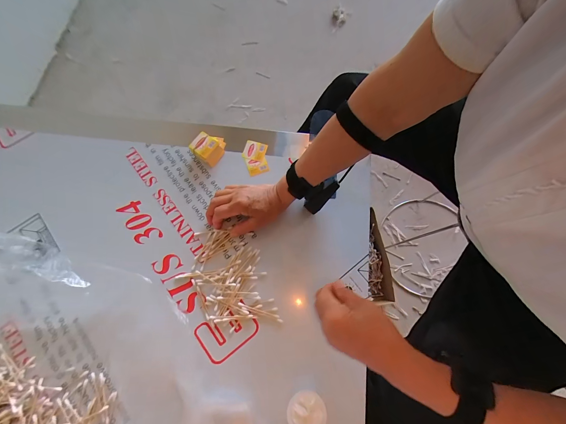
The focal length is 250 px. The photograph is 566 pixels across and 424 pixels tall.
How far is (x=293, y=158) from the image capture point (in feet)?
1.590

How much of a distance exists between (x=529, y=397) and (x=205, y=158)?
531mm

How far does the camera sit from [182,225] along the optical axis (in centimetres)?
45.6

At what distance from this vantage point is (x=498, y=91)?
20.7 centimetres

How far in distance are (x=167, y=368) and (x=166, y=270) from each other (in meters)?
0.150

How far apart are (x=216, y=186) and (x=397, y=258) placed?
69.5 centimetres

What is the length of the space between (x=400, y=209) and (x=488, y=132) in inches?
29.56

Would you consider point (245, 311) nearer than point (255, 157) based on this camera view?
Yes

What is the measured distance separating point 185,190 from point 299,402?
0.393 m

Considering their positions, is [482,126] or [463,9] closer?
[463,9]

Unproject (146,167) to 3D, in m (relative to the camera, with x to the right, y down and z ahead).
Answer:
(-0.266, -0.088, 0.484)

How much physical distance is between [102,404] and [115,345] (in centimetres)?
8.0

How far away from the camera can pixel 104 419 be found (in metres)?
0.371

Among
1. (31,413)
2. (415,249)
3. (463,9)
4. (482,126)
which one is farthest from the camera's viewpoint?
(415,249)

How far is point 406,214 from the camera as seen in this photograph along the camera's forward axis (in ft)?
2.997

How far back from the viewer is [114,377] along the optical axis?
0.384 metres

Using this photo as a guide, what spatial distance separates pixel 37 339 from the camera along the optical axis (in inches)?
15.89

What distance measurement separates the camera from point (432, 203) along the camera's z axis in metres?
0.899

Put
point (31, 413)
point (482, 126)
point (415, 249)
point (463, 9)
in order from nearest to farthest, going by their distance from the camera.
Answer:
point (463, 9) < point (482, 126) < point (31, 413) < point (415, 249)

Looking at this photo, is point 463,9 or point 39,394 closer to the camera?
point 463,9

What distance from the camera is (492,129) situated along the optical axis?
0.214 metres

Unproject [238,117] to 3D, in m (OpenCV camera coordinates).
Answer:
(-0.183, -0.384, 1.010)

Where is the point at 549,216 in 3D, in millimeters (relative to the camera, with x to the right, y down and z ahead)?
(192, 3, 180)
